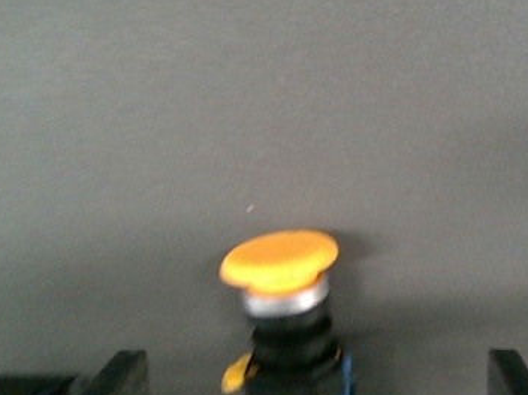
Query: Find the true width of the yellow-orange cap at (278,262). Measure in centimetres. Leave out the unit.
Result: 3.6
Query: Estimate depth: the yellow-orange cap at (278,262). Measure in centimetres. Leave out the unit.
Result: 18.6
